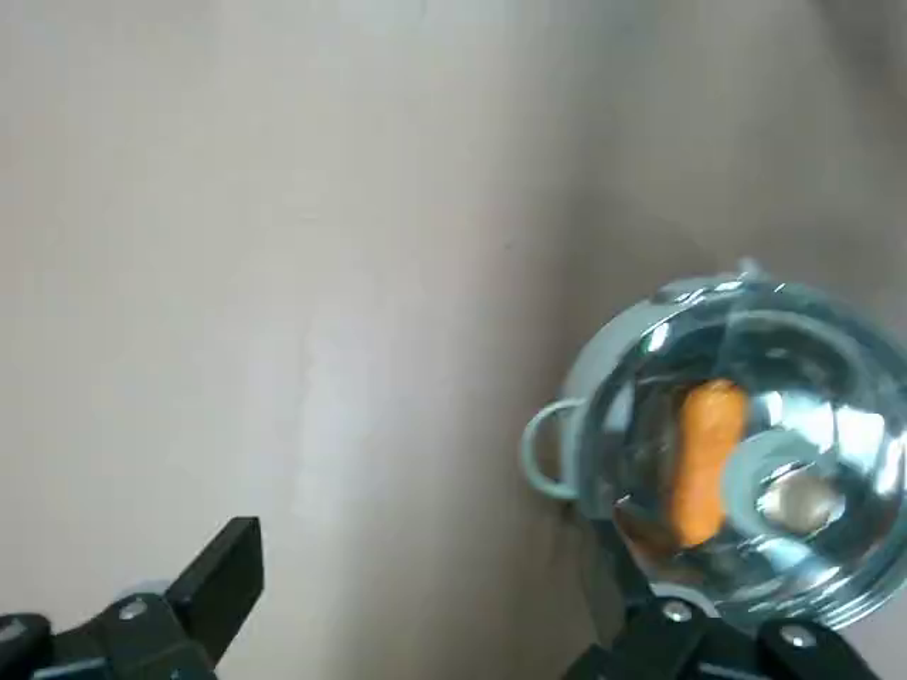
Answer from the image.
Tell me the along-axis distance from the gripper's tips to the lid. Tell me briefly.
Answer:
Around 25.2 cm forward.
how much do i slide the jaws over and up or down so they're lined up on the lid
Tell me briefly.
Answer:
You'd go 23.9 cm to the right and 14.8 cm down.
